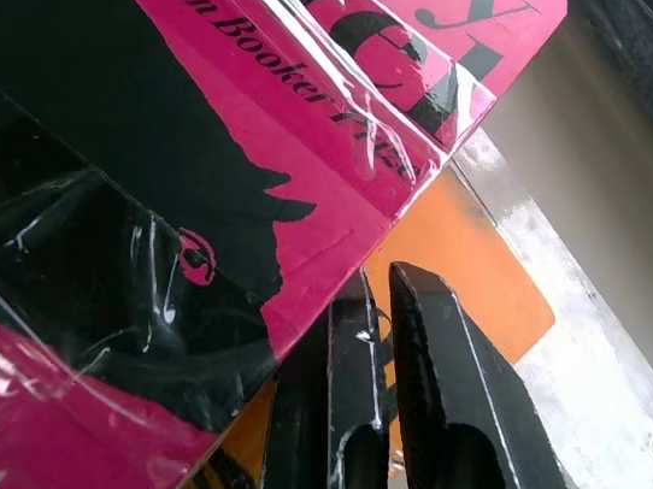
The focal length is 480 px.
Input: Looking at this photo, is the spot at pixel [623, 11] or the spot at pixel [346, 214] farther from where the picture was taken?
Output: spot at pixel [623, 11]
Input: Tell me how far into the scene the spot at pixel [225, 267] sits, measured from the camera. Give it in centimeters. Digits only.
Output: 6.4
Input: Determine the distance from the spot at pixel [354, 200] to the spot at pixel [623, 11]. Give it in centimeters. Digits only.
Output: 15.3
